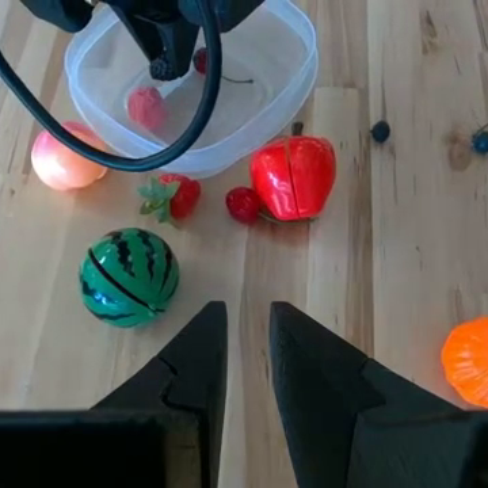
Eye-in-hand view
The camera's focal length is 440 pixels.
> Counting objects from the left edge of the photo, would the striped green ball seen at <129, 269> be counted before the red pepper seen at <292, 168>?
Yes
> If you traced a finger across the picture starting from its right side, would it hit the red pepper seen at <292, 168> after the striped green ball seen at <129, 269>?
No
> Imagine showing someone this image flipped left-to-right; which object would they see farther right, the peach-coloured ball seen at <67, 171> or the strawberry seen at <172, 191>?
The peach-coloured ball
